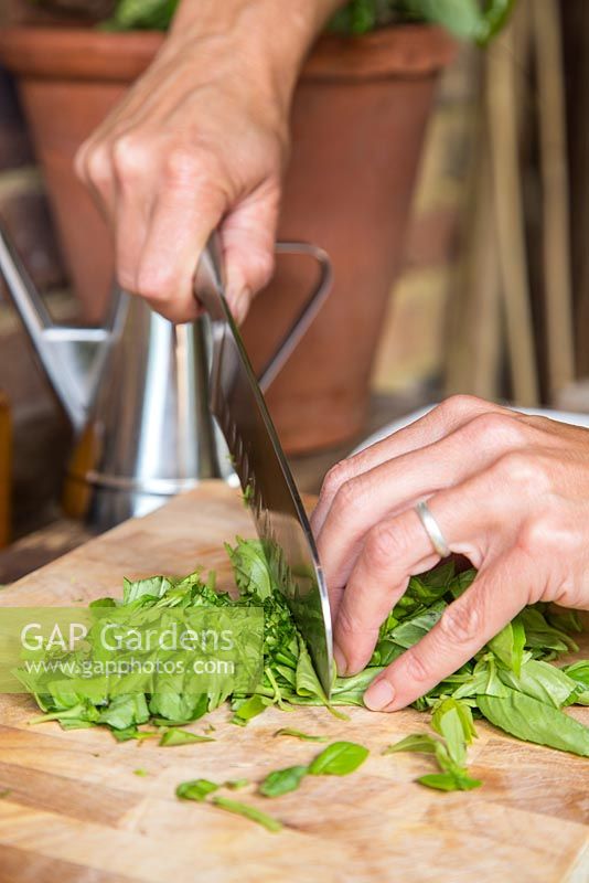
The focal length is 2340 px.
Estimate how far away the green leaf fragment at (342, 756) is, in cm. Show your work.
Endpoints: (312, 760), (366, 760)
Actual size: about 2.0 cm
Apparent size = 366 - 312 = 54 px
Depth = focal length * actual size / apparent size = 2340 * 2.0 / 54 = 86.7 cm
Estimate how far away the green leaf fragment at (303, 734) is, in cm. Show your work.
Endpoints: (275, 731), (326, 739)
Actual size: about 1.9 cm
Apparent size = sqrt((326 - 275)^2 + (739 - 731)^2) = 52 px
Depth = focal length * actual size / apparent size = 2340 * 1.9 / 52 = 85.5 cm
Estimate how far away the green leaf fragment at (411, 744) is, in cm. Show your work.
Endpoints: (388, 746), (436, 747)
Actual size: about 1.8 cm
Apparent size = sqrt((436 - 388)^2 + (747 - 746)^2) = 48 px
Depth = focal length * actual size / apparent size = 2340 * 1.8 / 48 = 87.8 cm
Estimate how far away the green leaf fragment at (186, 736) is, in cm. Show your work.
Endpoints: (159, 739), (213, 739)
Actual size: about 2.0 cm
Apparent size = 213 - 159 = 54 px
Depth = focal length * actual size / apparent size = 2340 * 2.0 / 54 = 86.7 cm
